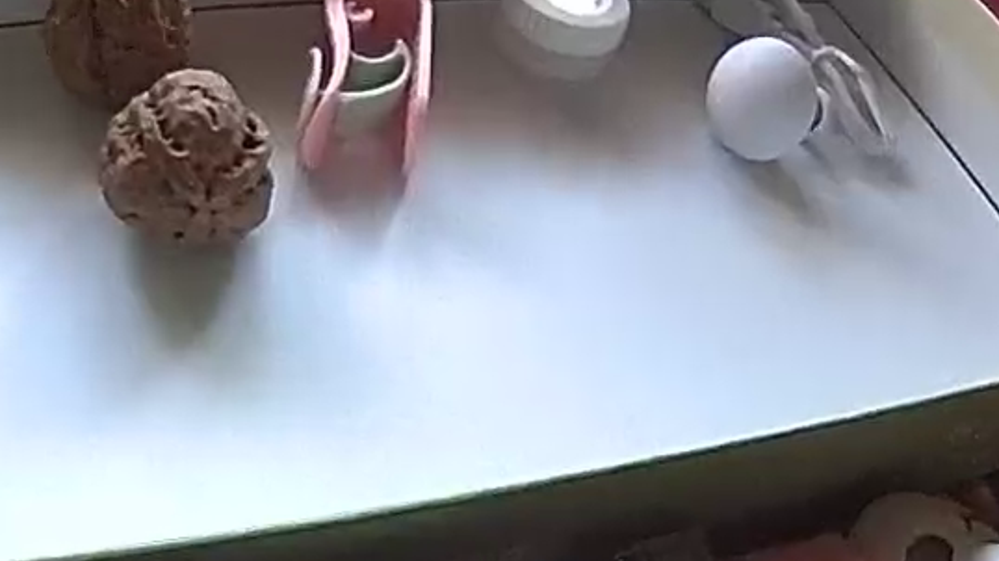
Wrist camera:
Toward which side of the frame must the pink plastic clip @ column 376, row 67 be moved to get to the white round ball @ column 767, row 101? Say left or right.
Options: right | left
right
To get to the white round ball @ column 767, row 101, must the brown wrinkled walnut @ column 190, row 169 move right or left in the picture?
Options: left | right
right
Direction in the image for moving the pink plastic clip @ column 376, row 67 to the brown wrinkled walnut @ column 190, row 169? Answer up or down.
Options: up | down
down
